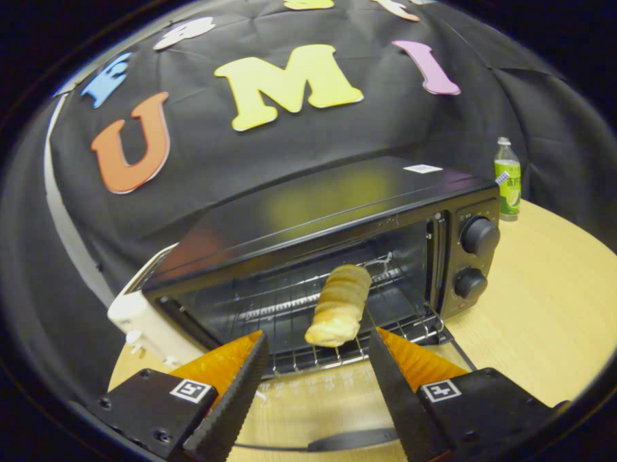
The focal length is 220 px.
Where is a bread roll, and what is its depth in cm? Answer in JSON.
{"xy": [340, 305], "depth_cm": 17.8}
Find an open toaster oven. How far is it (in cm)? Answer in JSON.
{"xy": [316, 232], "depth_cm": 13.1}
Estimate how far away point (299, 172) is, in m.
0.48
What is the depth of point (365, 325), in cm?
22.1
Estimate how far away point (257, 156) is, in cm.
45.4
